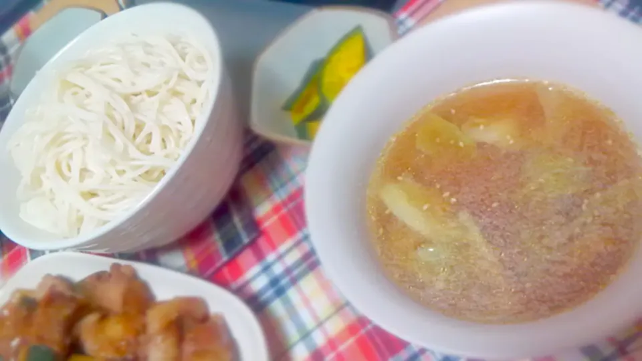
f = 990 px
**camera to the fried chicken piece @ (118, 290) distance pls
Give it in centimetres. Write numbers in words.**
forty-nine centimetres

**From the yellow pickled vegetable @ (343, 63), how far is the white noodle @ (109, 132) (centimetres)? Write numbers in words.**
thirteen centimetres

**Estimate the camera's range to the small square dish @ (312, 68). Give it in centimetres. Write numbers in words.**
fifty-five centimetres

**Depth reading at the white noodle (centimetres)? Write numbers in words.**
fifty centimetres

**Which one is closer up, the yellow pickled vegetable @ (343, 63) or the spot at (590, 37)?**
the spot at (590, 37)

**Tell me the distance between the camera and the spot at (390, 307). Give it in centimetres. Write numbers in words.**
forty-one centimetres

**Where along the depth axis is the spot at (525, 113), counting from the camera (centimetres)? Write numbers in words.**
forty-seven centimetres

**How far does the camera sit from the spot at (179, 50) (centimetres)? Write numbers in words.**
fifty-two centimetres

